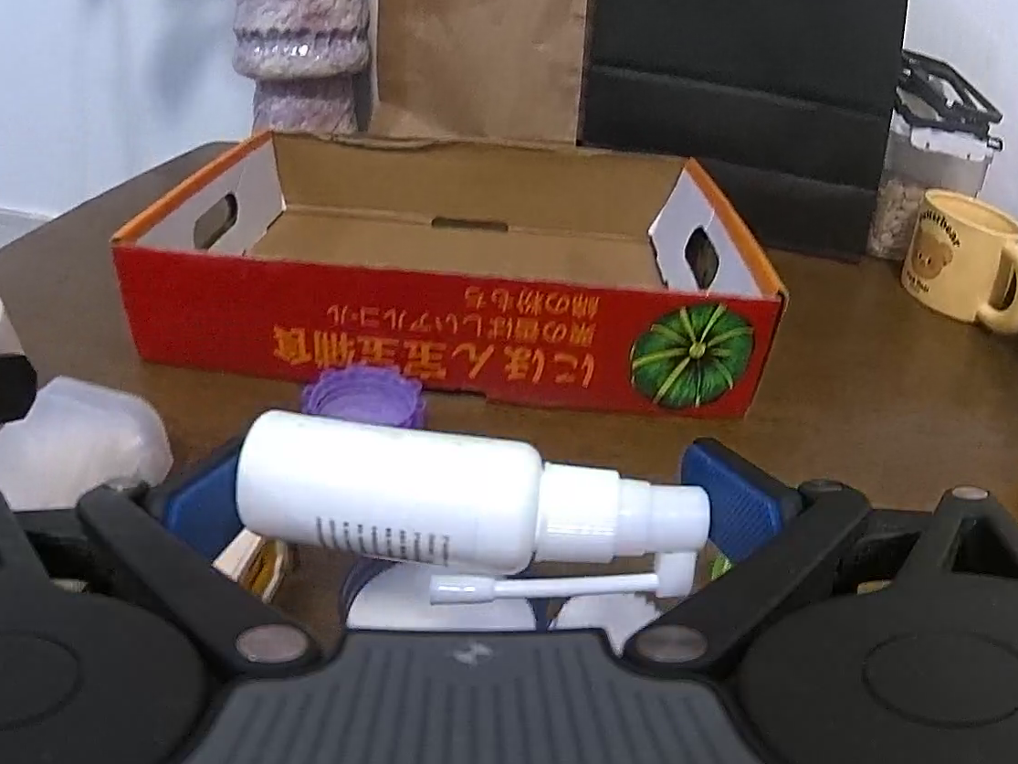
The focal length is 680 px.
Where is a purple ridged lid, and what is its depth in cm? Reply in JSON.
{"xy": [364, 393], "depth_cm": 29.8}
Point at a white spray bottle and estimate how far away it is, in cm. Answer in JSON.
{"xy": [401, 498], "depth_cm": 11.4}
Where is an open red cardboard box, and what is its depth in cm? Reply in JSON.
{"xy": [383, 311], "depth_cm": 30.8}
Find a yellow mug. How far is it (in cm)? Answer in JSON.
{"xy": [967, 256], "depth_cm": 41.4}
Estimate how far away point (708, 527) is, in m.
0.118
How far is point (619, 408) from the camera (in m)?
0.324
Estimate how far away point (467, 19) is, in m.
0.581
